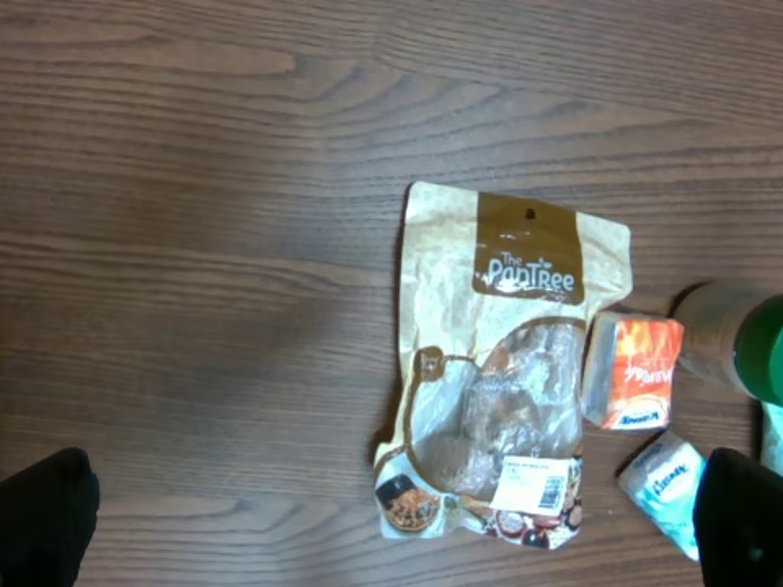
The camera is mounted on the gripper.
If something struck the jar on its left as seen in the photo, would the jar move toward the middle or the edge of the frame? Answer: the edge
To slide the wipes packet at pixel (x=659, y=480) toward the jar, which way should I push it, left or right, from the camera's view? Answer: right
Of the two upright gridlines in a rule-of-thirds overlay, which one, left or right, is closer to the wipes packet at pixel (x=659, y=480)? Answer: right
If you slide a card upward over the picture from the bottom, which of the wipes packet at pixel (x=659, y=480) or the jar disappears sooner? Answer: the wipes packet
